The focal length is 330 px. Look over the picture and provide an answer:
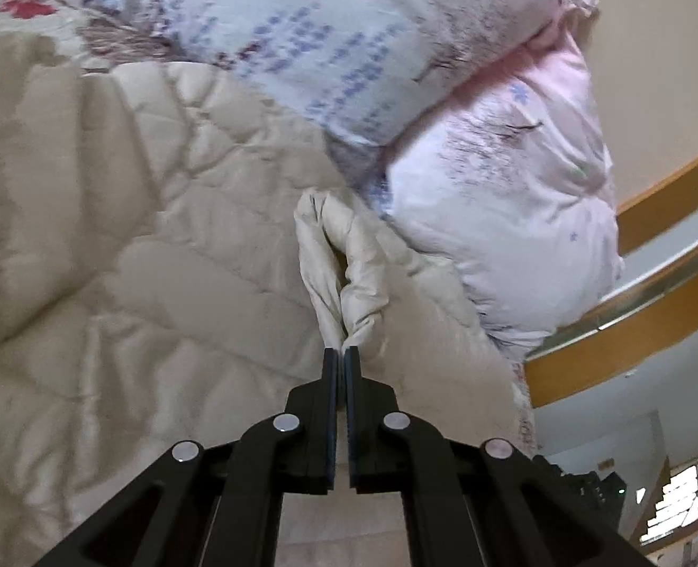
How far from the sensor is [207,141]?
0.543 ft

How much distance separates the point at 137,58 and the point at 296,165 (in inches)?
6.28

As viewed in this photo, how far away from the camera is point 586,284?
0.412 m

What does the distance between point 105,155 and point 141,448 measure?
127 millimetres

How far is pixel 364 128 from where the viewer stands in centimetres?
26.5

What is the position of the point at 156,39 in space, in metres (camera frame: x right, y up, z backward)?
(-0.165, 0.209, -0.183)

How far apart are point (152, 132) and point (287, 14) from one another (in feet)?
0.472

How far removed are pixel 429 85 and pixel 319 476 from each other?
300mm

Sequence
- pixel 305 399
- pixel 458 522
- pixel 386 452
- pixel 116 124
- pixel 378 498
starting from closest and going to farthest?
pixel 458 522 → pixel 386 452 → pixel 305 399 → pixel 116 124 → pixel 378 498

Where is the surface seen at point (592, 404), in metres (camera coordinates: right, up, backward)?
(1.364, -0.683, -1.347)

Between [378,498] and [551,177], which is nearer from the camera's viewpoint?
[378,498]

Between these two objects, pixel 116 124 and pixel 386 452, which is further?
pixel 116 124

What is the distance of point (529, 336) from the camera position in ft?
1.529

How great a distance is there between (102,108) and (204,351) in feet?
0.444

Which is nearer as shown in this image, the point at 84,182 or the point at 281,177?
the point at 84,182

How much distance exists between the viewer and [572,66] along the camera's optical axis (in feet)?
0.777

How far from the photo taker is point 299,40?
0.199 meters

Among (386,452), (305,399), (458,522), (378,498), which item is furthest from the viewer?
(378,498)

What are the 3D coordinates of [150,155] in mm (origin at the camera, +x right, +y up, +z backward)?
(-103, 66, -136)

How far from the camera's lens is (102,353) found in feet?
0.303

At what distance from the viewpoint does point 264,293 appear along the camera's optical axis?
0.167m

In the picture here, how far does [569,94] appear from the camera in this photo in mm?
253

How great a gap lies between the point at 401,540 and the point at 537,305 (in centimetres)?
37.2
